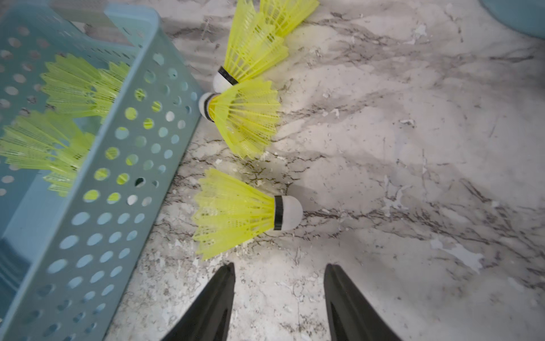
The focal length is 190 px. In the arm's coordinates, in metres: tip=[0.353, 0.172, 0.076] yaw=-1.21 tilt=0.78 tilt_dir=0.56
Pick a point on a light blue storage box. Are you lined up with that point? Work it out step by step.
Light blue storage box: pixel (72, 243)
Spot straight below the gripper: (290, 259)
Error right in the picture ≈ -0.131 m
Error up in the picture ≈ 0.012 m
Picture right, in the arm's axes = (cos(yaw), sin(yaw)) = (cos(-1.21), sin(-1.21)) = (0.353, -0.936)
Picture up, in the arm's axes = (-sin(yaw), cos(yaw)) = (0.936, 0.353)
Move = error right · picture right + error up · picture up = -0.131 · (0.353, -0.936) + 0.012 · (0.936, 0.353) = (-0.035, 0.127) m
New position = tip + move = (0.353, 0.172) + (-0.035, 0.127) = (0.318, 0.299) m
Distance to move = √((-0.035)² + 0.127²) = 0.132 m
Lined up (within 0.02 m)? 0.132 ≥ 0.02, so no
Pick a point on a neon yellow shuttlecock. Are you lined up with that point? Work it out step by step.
Neon yellow shuttlecock: pixel (277, 211)
Spot straight below the gripper: (290, 259)
Error right in the picture ≈ -0.005 m
Error up in the picture ≈ 0.034 m
Picture right, in the arm's axes = (cos(yaw), sin(yaw)) = (cos(-1.21), sin(-1.21)) = (0.353, -0.936)
Picture up, in the arm's axes = (-sin(yaw), cos(yaw)) = (0.936, 0.353)
Move = error right · picture right + error up · picture up = -0.005 · (0.353, -0.936) + 0.034 · (0.936, 0.353) = (0.030, 0.017) m
New position = tip + move = (0.353, 0.172) + (0.030, 0.017) = (0.383, 0.189) m
Distance to move = √(0.030² + 0.017²) = 0.034 m
Lined up (within 0.02 m)? 0.034 ≥ 0.02, so no
